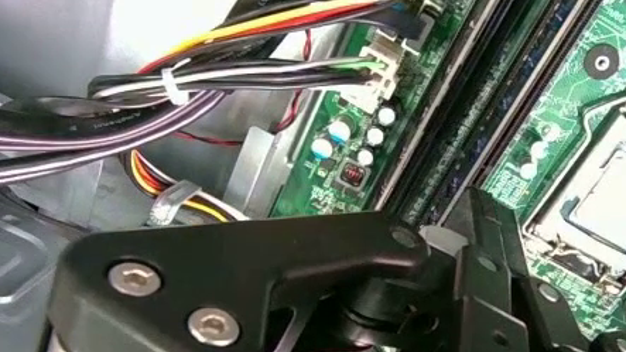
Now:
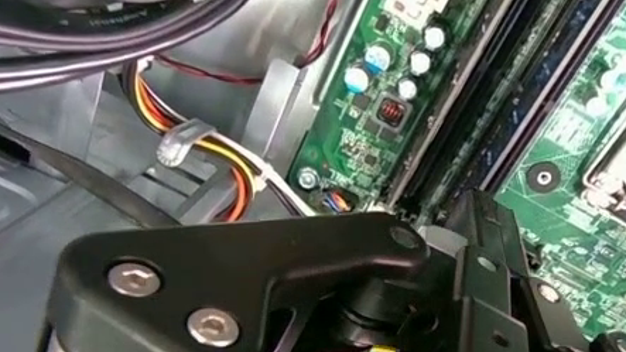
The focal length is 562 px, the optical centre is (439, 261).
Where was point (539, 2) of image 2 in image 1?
[476, 83]
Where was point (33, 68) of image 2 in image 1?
[45, 163]
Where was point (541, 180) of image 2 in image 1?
hidden
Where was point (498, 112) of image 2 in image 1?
[445, 174]
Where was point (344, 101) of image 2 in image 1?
[312, 163]
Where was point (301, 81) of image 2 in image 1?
[276, 144]
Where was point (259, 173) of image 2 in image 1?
hidden
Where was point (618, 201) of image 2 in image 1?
[553, 248]
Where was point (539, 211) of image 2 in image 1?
hidden
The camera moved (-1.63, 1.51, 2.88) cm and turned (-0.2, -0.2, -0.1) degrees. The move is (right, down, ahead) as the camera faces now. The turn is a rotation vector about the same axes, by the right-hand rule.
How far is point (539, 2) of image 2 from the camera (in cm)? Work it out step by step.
In image 1: (476, 83)
Lens distortion: small
Without the rotation = (476, 83) rotated by (0.2, 0.2, 0.1) degrees = (478, 81)
Disparity in y = 81 - 2 = 79 px
Pixels from centre = 81 - 261 = -180 px
Depth = (focal length * move down - pixels from centre * move ahead) / disparity = (562 * 1.51 - (-180) * 2.88) / 79 = (848.62 - (-518.4)) / 79 = 1367.02 / 79 = 17.3 cm
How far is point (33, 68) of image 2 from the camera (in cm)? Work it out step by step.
In image 1: (45, 163)
Lens distortion: too large to triangulate
Depth ~ 12.1 cm
